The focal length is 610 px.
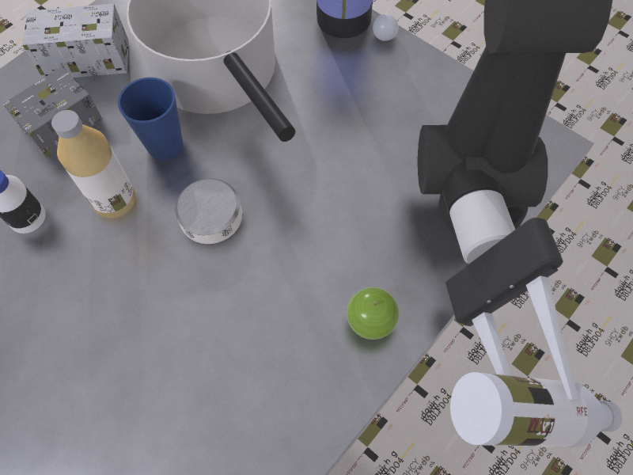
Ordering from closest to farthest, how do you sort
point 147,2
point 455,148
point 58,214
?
point 455,148 < point 58,214 < point 147,2

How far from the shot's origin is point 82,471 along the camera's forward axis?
68.5cm

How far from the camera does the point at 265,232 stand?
0.815 metres

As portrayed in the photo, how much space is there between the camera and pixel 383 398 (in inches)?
28.19

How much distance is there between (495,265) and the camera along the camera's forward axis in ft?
2.137

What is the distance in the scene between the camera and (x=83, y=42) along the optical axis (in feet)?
2.869

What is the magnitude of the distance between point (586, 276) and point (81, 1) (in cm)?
170.9

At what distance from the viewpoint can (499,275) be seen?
644 millimetres

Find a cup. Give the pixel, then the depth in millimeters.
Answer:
(150, 106), 842 millimeters

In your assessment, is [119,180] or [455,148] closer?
[455,148]

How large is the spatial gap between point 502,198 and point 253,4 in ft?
1.626

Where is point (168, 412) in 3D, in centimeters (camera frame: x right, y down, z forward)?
(-17.2, 20.5, 71.2)

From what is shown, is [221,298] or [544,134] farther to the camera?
[544,134]

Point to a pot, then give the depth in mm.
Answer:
(209, 39), 962 mm

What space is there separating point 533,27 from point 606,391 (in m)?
1.092

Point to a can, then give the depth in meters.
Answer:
(209, 210), 0.790 meters

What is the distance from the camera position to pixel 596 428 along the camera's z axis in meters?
0.568

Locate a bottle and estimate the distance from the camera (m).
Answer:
(92, 165), 0.720 m

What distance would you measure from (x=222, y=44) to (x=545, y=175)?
53.6 cm

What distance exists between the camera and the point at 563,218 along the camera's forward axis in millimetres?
1579

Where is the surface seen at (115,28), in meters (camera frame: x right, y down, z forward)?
(-0.296, -0.308, 0.898)
